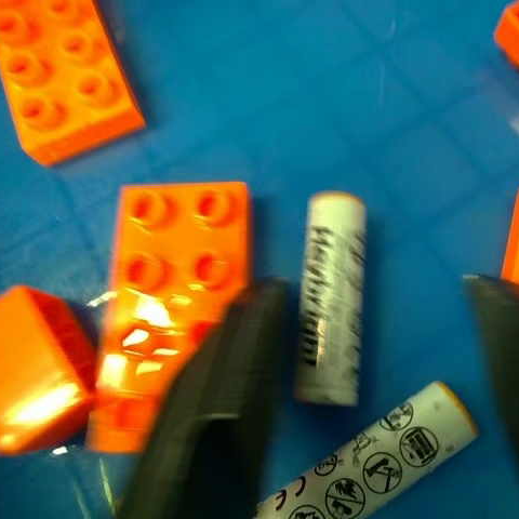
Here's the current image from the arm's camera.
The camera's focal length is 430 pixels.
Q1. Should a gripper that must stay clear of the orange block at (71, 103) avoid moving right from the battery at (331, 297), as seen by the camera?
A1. No

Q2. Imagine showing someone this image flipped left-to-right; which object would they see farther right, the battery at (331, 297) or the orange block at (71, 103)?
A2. The orange block

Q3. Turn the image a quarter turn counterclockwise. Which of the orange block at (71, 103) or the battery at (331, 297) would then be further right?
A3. The battery

